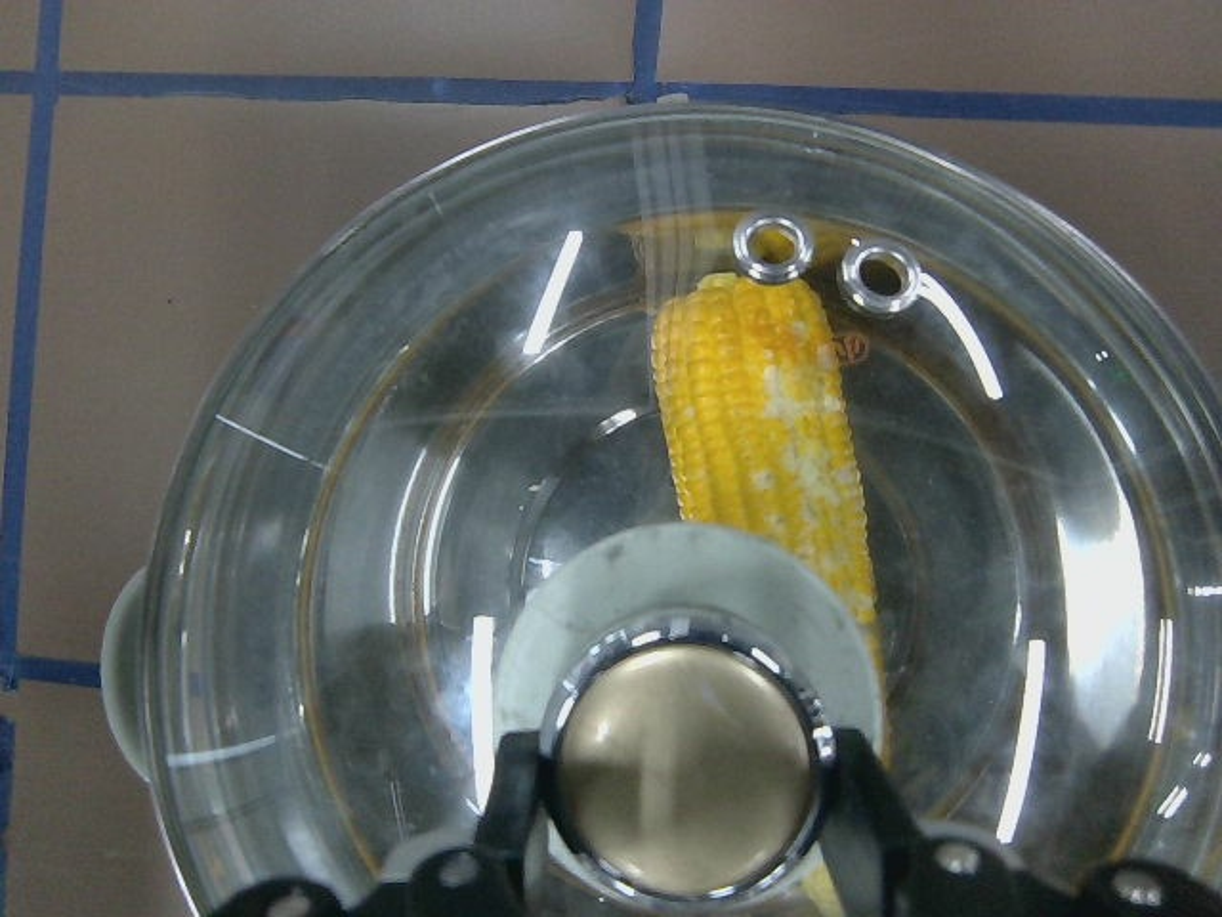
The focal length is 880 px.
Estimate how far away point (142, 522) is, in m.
0.351
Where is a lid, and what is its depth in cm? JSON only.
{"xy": [791, 329], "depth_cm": 23.4}
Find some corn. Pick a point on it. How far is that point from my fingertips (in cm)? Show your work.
Where the fingertips would meet: at (682, 785), depth ~ 16.0 cm
Corn: at (745, 348), depth ~ 23.3 cm
Forward = object depth - fingertip depth = 23.3 - 16.0 = 7.3 cm
Right of the fingertips ~ 2.2 cm
Down from the fingertips ~ -8.8 cm
Total distance = sqrt(forward**2 + right**2 + down**2) = sqrt(7.3**2 + 2.2**2 + (-8.8)**2) = 11.6 cm
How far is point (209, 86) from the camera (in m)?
0.348
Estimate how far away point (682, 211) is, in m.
0.207
